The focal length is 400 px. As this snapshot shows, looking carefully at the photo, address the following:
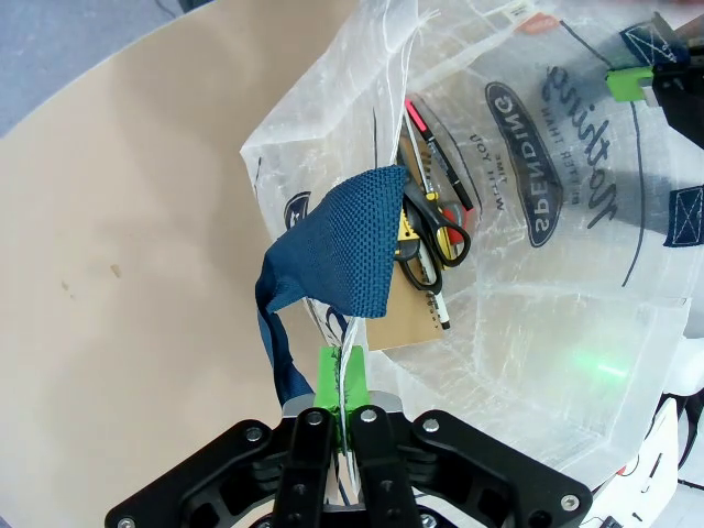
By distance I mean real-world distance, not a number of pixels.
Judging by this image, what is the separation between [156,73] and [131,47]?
4.4 centimetres

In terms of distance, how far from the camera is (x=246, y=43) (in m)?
0.346

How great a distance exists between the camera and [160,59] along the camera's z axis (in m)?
0.322

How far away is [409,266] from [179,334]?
0.230m

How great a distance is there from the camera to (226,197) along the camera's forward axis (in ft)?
1.170

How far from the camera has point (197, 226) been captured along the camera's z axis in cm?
35.1

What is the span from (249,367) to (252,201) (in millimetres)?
161

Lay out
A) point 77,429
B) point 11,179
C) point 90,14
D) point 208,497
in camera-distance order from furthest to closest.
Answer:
point 90,14, point 77,429, point 11,179, point 208,497

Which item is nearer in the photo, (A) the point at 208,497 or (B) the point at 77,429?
(A) the point at 208,497

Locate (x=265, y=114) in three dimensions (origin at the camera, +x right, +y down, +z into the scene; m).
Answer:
(-0.083, -0.149, 0.360)

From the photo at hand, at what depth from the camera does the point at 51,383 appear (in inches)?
12.31

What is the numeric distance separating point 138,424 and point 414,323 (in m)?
0.298

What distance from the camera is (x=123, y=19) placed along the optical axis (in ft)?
3.412

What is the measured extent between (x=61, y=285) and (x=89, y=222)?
0.224 feet

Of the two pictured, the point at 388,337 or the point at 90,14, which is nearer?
the point at 388,337

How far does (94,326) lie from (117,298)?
0.125 feet

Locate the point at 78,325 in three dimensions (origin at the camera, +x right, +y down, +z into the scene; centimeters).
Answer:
(-26.4, 5.4, 32.1)

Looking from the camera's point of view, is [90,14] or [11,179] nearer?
[11,179]

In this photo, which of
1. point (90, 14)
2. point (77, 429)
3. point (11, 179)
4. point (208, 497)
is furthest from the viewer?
point (90, 14)

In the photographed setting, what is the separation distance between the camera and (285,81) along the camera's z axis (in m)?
0.362

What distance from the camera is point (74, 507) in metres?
0.322

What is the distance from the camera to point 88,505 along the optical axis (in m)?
0.328

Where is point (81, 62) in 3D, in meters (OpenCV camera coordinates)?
(-0.927, -0.713, 1.011)
